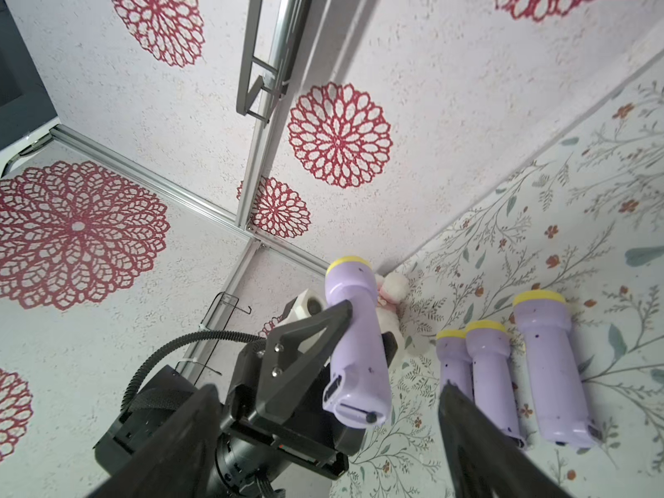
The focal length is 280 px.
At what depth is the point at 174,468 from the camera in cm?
7.1

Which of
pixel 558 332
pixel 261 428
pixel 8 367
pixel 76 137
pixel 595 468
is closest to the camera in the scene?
pixel 261 428

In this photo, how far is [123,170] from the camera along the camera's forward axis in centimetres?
74.8

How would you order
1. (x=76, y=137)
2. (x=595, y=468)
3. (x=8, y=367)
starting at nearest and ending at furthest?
(x=595, y=468) < (x=8, y=367) < (x=76, y=137)

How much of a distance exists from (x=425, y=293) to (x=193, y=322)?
21.17 inches

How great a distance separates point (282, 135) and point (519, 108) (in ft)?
1.35

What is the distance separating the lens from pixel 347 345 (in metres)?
0.17

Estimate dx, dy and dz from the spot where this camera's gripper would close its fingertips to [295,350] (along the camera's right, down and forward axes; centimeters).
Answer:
(-2.6, 2.0, 10.7)

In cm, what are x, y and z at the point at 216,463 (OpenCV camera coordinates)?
(-8.6, 14.9, 20.8)

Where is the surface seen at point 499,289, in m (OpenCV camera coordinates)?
(0.229, 0.051, 0.385)

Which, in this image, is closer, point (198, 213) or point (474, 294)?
point (474, 294)

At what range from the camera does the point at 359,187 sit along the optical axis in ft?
2.00

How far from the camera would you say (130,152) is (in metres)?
0.72

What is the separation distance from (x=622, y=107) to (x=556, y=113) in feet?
0.30

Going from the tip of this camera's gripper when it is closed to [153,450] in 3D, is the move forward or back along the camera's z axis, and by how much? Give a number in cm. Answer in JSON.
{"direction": "back", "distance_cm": 3.0}

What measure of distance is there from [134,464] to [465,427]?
83mm

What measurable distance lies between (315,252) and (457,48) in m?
0.56

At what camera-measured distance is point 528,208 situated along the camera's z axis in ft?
1.30

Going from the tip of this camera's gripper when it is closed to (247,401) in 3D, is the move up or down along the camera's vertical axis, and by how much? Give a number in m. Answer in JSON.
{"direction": "down", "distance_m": 0.044}

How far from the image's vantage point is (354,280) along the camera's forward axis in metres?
0.22

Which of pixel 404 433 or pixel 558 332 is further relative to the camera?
pixel 404 433

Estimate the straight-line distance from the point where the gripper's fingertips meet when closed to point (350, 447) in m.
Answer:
0.12

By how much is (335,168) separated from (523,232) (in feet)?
1.17

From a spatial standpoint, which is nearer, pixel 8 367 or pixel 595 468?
pixel 595 468

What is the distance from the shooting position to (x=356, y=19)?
15.59 inches

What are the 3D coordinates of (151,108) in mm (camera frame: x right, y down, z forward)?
(-397, -287, 600)

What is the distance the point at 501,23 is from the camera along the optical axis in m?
0.36
